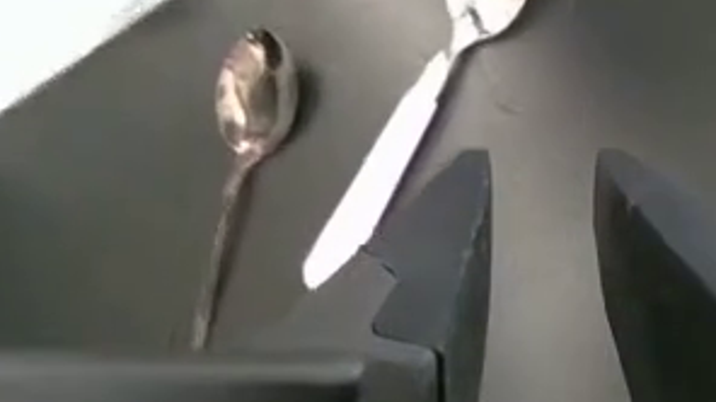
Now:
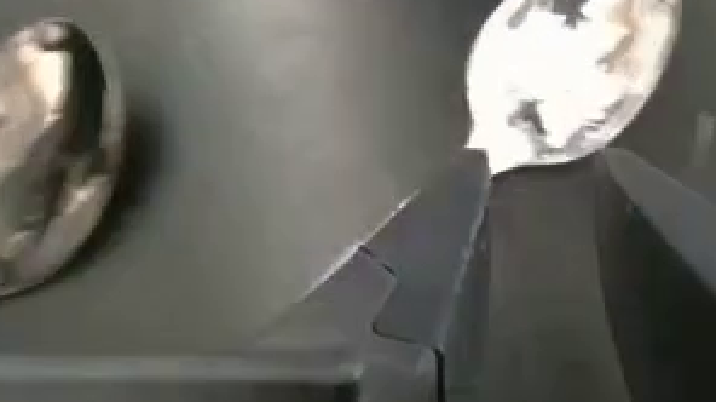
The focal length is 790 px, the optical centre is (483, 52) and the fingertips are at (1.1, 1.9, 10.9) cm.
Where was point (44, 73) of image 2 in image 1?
[255, 52]
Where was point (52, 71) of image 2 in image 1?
[257, 50]
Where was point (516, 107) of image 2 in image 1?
[464, 9]
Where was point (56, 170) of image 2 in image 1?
[271, 87]
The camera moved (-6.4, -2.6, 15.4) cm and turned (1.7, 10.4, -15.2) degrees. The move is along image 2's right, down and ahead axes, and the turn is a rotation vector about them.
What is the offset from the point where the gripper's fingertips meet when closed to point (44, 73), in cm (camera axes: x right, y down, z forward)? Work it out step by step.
Same point in image 1: (255, 52)
Lens distortion: small
Corrected for the turn = (255, 52) rotated by (-1.7, -10.4, 15.2) degrees = (97, -8)
Shift in y = -8 - 73 = -81 px
Pixels from centre = -8 - 52 = -60 px
Depth = (focal length * move down - pixels from centre * move ahead) / shift = (790 * (-2.6) - (-60) * 15.4) / (-81) = (-2054 - (-924)) / (-81) = -1130 / (-81) = 14.0 cm
Right of the camera = (x - centre x) * depth / focal length = (44 - 483) * 14.0 / 790 = -7.8 cm
Down from the camera = (y - centre y) * depth / focal length = (73 - 52) * 14.0 / 790 = 0.4 cm
Offset = (right, down, depth) - fingertips = (-7.8, 0.4, 14.0) - (1.1, 1.9, 10.9) = (-8.9, -1.5, 3.1) cm
Would closing now pinch that exact spot? no
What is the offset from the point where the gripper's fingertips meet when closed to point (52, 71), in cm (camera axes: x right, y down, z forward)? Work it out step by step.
Same point in image 1: (257, 50)
Lens distortion: small
Corrected for the turn = (257, 50) rotated by (-1.7, -10.4, 15.2) degrees = (100, -9)
Shift in y = -9 - 71 = -80 px
Pixels from centre = -9 - 52 = -61 px
Depth = (focal length * move down - pixels from centre * move ahead) / shift = (790 * (-2.6) - (-61) * 15.4) / (-80) = (-2054 - (-939.4)) / (-80) = -1114.6 / (-80) = 13.9 cm
Right of the camera = (x - centre x) * depth / focal length = (52 - 483) * 13.9 / 790 = -7.6 cm
Down from the camera = (y - centre y) * depth / focal length = (71 - 52) * 13.9 / 790 = 0.3 cm
Offset = (right, down, depth) - fingertips = (-7.6, 0.3, 13.9) - (1.1, 1.9, 10.9) = (-8.7, -1.6, 3.0) cm
Would closing now pinch that exact spot? no
